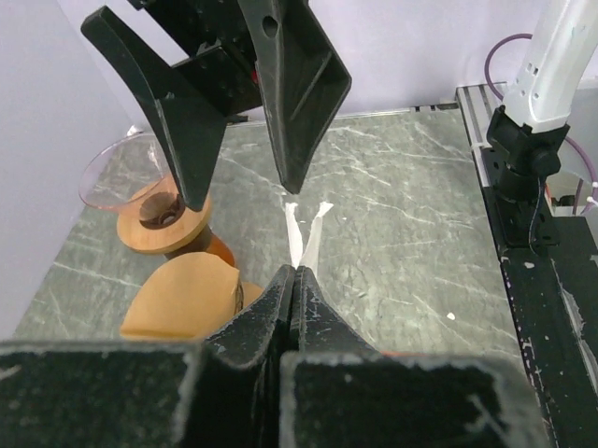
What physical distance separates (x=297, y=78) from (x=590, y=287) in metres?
0.48

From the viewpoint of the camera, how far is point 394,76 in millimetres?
778

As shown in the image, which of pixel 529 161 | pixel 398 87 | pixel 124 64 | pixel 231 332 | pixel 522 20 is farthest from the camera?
pixel 398 87

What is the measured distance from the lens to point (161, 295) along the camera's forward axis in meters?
0.38

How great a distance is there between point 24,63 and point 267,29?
656 millimetres

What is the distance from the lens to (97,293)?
2.068ft

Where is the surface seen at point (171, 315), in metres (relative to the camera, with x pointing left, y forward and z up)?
(0.114, 0.365, -0.083)

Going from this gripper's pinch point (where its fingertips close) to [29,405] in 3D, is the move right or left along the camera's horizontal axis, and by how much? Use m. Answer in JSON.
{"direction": "left", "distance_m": 0.021}

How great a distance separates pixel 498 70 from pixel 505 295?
0.47 metres

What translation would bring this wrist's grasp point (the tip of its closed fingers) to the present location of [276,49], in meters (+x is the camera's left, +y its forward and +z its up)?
(0.010, 0.040, 0.101)

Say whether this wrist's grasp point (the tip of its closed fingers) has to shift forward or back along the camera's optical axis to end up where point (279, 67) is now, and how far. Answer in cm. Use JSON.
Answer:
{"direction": "forward", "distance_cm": 4.4}

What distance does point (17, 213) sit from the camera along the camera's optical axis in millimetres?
640

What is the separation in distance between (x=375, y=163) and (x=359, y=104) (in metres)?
0.20

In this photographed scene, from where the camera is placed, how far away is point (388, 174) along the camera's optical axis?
677mm

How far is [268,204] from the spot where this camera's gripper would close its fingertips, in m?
0.54

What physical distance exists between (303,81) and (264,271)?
413mm

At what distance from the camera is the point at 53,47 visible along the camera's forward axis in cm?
72.0

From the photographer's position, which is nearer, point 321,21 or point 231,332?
point 231,332

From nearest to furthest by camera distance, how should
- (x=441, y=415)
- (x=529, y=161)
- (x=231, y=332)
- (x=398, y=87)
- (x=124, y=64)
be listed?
(x=441, y=415)
(x=231, y=332)
(x=124, y=64)
(x=529, y=161)
(x=398, y=87)

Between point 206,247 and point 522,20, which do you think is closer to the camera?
point 206,247

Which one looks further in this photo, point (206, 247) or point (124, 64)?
point (206, 247)

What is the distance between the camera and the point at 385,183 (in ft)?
2.18

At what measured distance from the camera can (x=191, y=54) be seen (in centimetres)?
25.4

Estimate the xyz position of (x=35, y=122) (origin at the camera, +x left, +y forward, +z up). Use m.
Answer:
(0.436, 0.678, 0.168)

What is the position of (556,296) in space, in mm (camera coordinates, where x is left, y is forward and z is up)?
(-321, 487, -90)

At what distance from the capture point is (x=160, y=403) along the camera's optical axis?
3.2cm

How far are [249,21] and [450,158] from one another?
559 mm
